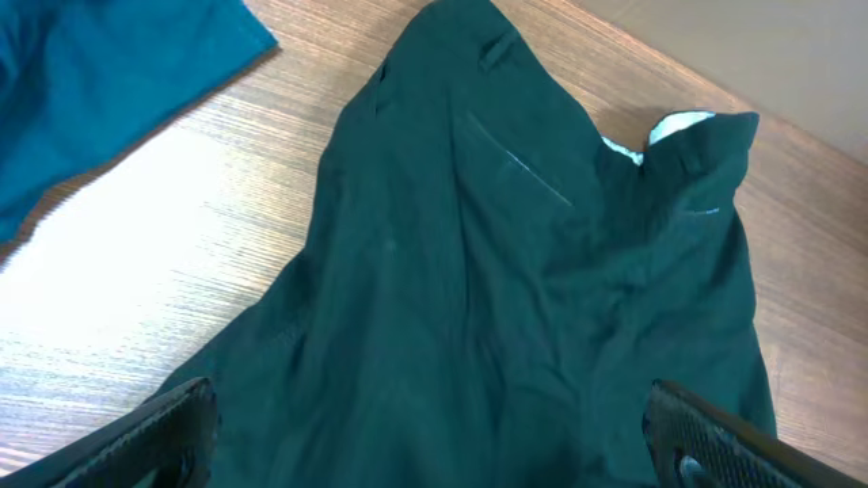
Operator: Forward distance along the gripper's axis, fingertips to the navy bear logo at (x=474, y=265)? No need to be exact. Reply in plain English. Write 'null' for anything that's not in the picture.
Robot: null
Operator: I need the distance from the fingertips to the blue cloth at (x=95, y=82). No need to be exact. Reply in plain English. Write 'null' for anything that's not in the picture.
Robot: The straight-line distance between the gripper tips and the blue cloth at (x=95, y=82) is 332 millimeters.
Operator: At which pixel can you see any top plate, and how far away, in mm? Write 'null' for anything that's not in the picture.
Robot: null
